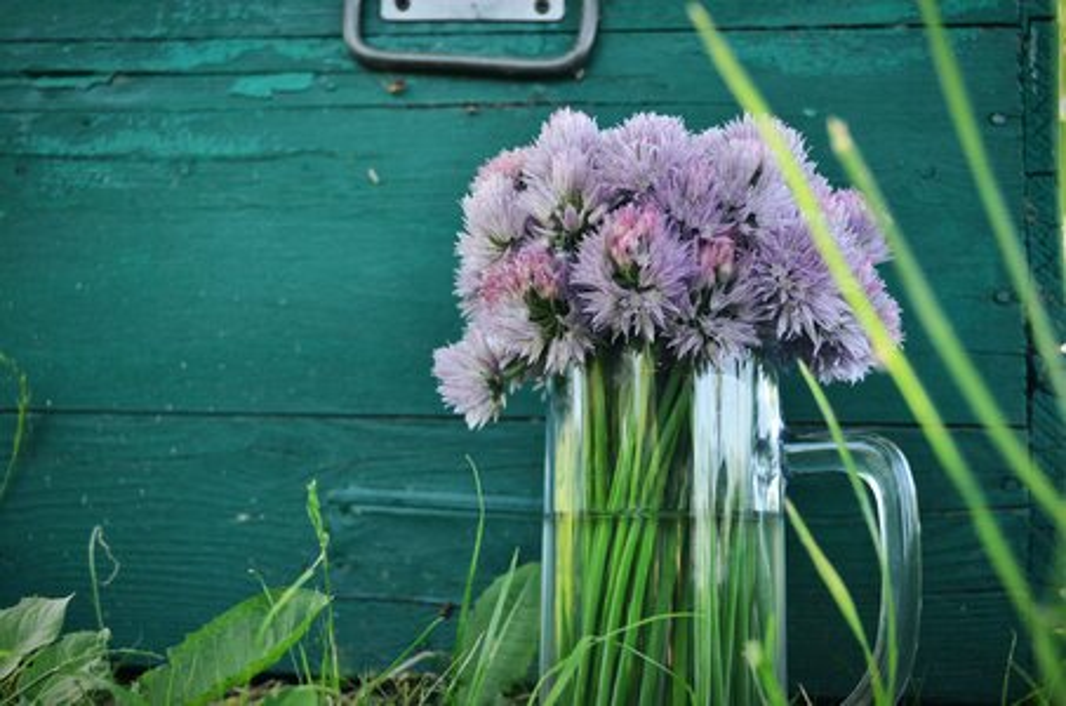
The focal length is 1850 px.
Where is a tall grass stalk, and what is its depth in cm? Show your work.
Location: (947, 335)
Edge pixels: (829, 123), (1064, 533)
Size in the image = sqrt((1064 - 829)^2 + (533 - 123)^2) = 473 px
Real size ≈ 10.8 cm
Depth = focal length * real size / size in the image = 1850 * 10.8 / 473 = 42.2 cm
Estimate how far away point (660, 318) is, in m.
0.606
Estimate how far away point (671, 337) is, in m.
0.623
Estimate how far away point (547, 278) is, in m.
0.614
